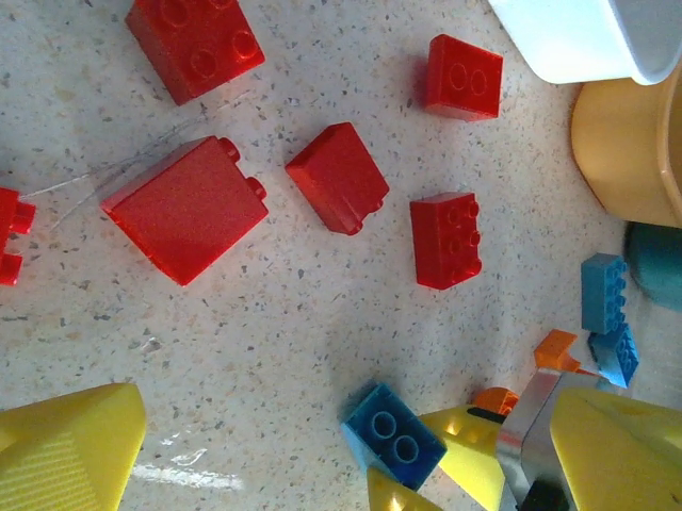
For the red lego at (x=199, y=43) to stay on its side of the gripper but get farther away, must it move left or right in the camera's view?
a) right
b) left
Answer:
b
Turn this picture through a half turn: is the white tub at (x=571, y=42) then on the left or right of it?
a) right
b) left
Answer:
b
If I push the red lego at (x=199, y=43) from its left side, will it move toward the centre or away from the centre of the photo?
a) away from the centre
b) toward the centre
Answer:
b
